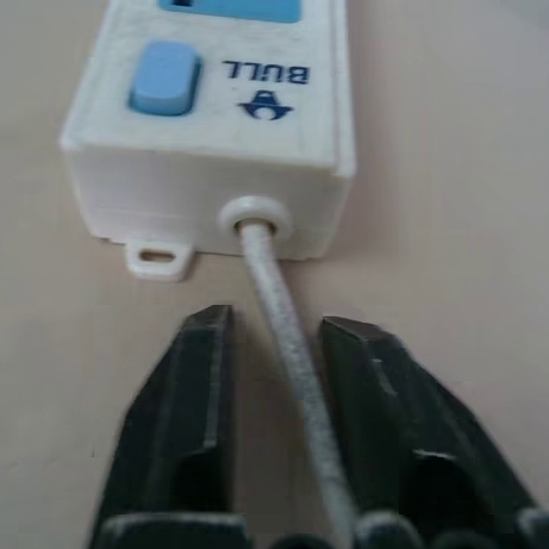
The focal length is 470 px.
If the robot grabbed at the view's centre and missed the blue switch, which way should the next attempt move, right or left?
left

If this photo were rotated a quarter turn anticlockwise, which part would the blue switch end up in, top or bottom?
bottom

